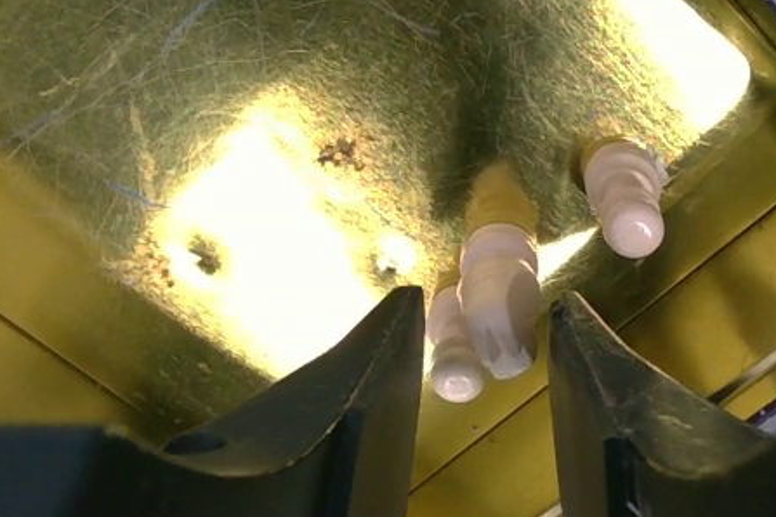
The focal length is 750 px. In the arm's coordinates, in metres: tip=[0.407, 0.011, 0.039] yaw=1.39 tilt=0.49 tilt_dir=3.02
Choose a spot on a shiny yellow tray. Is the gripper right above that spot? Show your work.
Shiny yellow tray: pixel (181, 23)
Spot straight below the gripper: (480, 304)
Gap right in the picture ≈ -0.060 m
Gap up in the picture ≈ 0.052 m
Picture right, in the arm's axes = (cos(yaw), sin(yaw)) = (cos(1.39), sin(1.39)) = (0.180, 0.984)
Picture up, in the arm's axes = (-sin(yaw), cos(yaw)) = (-0.984, 0.180)
Move = gap right × picture right + gap up × picture up = -0.060 × (0.180, 0.984) + 0.052 × (-0.984, 0.180) = (-0.062, -0.050) m
Target = tip + move = (0.407, 0.011) + (-0.062, -0.050) = (0.345, -0.039) m
Length of the move = √((-0.062)² + (-0.050)²) = 0.080 m
Lined up (within 0.02 m)? 0.080 ≥ 0.02, so no
